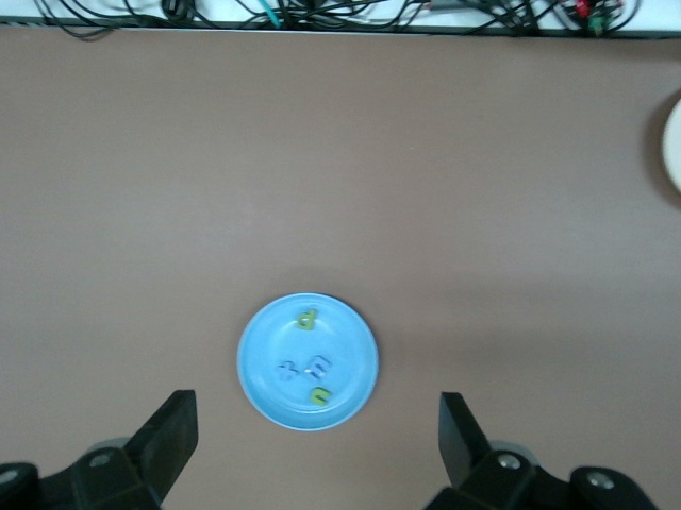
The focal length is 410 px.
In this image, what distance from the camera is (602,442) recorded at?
605 mm

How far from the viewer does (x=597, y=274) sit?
0.604 meters

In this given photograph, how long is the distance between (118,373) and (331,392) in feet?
1.068

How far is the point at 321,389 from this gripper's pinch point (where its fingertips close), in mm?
464

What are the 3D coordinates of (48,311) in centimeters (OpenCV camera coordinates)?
(-45.2, 8.1, 62.5)

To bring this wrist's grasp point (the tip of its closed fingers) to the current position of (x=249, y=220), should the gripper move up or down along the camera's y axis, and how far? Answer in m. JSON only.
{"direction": "up", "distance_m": 0.120}

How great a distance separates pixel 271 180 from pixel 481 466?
0.559 meters

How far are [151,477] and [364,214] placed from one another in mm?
520

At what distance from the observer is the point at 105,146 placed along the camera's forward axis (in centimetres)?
62.3

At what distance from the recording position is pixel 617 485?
93mm

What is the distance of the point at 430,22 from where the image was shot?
610mm

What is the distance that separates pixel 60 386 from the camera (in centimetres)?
62.5

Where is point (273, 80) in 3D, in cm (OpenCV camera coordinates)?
(-10.5, -26.9, 61.6)

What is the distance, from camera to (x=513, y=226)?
607mm

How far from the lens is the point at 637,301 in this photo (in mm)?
603

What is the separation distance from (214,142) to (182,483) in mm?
520

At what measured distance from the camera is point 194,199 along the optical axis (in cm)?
61.9

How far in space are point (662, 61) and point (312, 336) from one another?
2.146 ft

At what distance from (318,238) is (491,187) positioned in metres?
0.266

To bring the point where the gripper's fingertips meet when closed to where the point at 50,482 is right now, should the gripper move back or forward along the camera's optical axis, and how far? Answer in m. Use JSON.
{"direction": "back", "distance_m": 0.061}

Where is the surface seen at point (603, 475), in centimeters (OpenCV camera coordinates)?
(6.1, 5.0, 9.5)

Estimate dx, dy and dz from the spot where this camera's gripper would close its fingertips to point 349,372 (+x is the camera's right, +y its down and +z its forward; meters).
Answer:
(0.019, 0.105, 0.445)
